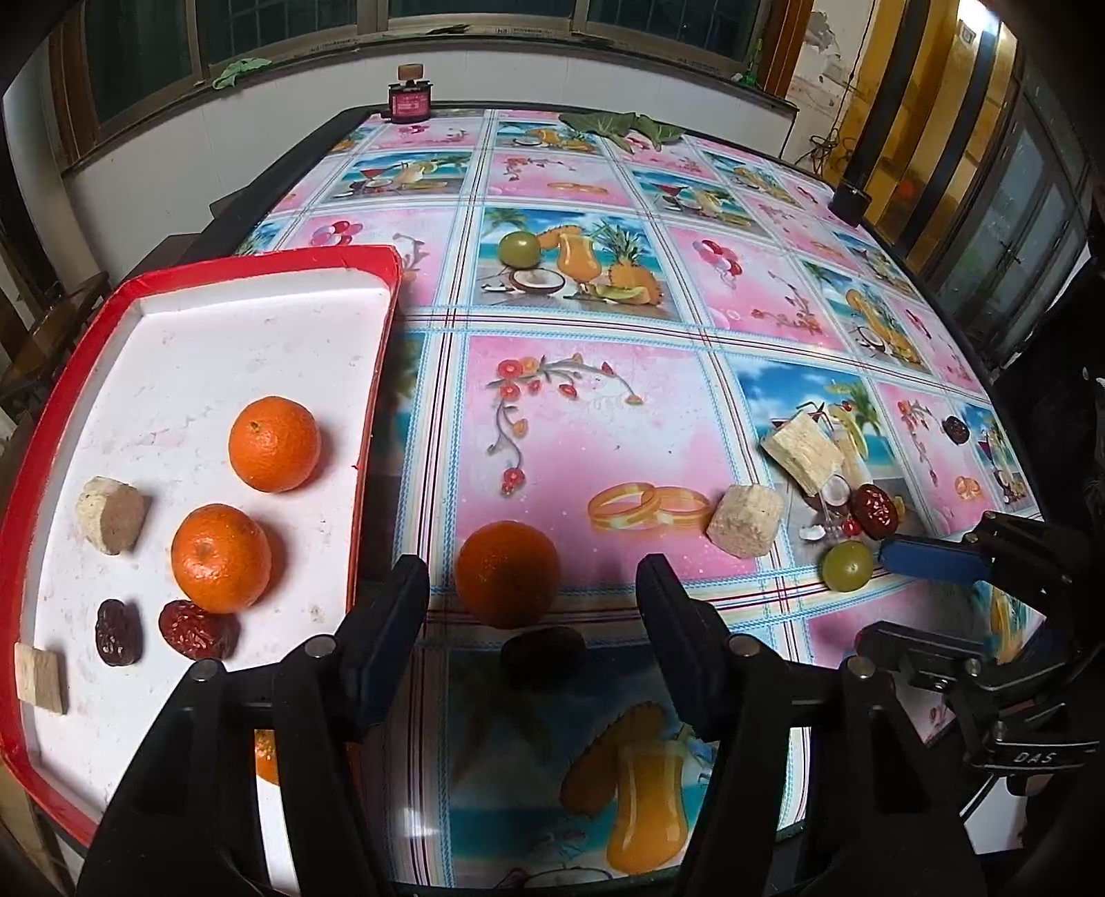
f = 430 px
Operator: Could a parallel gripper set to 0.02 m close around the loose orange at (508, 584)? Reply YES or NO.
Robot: NO
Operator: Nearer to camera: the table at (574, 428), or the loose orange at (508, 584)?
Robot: The loose orange is nearer the lens.
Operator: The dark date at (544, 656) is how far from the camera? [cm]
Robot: That's 12.6 cm.
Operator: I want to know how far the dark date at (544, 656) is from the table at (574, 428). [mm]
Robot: About 98 mm.
